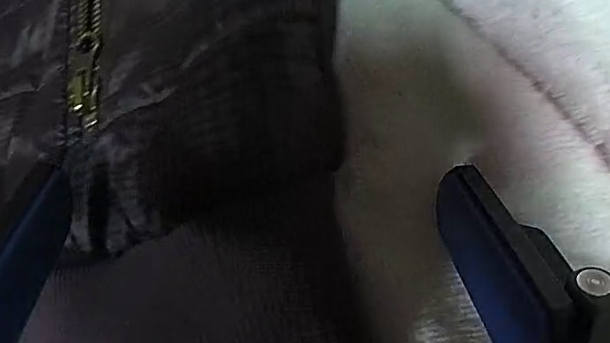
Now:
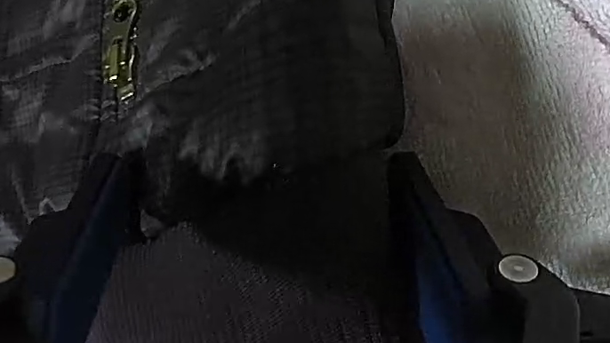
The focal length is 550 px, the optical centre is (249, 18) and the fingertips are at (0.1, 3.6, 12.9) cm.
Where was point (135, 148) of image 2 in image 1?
[98, 173]
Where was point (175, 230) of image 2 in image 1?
[138, 248]
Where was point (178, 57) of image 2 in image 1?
[137, 89]
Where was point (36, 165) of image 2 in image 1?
[7, 187]
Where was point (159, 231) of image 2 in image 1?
[123, 249]
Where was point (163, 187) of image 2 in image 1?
[127, 209]
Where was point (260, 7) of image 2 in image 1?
[211, 48]
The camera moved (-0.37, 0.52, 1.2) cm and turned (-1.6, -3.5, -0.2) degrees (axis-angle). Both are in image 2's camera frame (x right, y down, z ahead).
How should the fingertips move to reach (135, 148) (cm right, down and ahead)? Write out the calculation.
Match in image 1: (98, 173)
Lens distortion: small
With the camera's turn undone = (98, 173) rotated by (1.6, 3.5, 0.2) degrees = (134, 154)
Parallax in y = 154 - 148 = 6 px, too small to triangulate
Depth ≈ 12.3 cm
Right of the camera ≈ -2.7 cm
Down from the camera ≈ 3.0 cm
Offset = (right, down, depth) - fingertips = (-2.7, 3.0, 12.3) - (0.1, 3.6, 12.9) = (-2.8, -0.6, -0.6) cm
Between the fingers? maybe
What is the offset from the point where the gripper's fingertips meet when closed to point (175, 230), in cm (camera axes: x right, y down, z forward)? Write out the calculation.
Match in image 1: (138, 248)
Lens distortion: too large to triangulate
Depth ≈ 11.8 cm
Right of the camera ≈ -1.7 cm
Down from the camera ≈ 4.9 cm
Offset = (right, down, depth) - fingertips = (-1.7, 4.9, 11.8) - (0.1, 3.6, 12.9) = (-1.8, 1.3, -1.1) cm
Between the fingers? yes
